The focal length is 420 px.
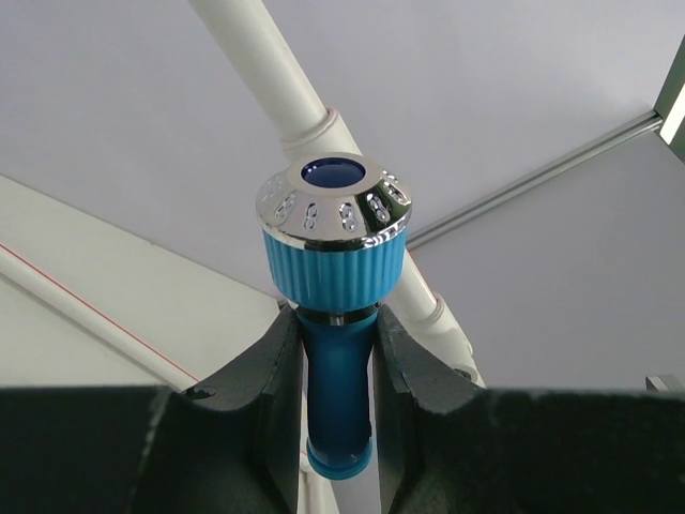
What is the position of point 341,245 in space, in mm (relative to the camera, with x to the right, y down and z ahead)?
(-1, -4, 99)

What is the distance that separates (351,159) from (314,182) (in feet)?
0.043

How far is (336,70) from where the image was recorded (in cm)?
53.6

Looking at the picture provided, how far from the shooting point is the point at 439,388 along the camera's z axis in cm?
7.7

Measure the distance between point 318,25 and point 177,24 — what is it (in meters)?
0.153

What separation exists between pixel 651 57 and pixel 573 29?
0.742ft

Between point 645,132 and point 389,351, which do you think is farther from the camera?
point 645,132

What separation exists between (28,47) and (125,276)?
308 millimetres

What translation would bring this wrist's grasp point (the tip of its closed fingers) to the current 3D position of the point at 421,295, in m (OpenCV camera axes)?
(0.054, 0.004, 0.140)

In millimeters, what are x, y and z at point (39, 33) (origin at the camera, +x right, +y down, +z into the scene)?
(-289, -217, 393)

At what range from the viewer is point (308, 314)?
118 mm

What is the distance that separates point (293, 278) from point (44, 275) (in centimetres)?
50.3

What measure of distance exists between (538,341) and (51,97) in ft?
2.829

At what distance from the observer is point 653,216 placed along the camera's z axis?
31.59 inches

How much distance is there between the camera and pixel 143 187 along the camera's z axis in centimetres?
59.8

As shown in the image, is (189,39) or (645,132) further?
(645,132)

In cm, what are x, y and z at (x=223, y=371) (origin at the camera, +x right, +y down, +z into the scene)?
(-2.6, 2.2, 8.8)

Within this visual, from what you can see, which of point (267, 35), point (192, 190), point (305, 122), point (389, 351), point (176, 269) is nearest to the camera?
point (389, 351)

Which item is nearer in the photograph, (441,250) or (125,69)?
(125,69)

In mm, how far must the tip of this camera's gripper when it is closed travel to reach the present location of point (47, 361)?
439

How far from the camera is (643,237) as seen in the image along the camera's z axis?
798 millimetres

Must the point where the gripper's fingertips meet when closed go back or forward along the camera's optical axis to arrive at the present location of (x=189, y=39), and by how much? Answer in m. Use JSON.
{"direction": "forward", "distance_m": 0.294}

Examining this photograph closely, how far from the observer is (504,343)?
85.8 centimetres

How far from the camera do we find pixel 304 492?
29.39 inches

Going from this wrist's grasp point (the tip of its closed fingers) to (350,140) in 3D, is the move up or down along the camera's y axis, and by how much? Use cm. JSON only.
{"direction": "up", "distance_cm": 8.3}

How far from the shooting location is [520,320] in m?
0.854

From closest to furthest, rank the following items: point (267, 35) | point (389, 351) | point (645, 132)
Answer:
point (389, 351) → point (267, 35) → point (645, 132)
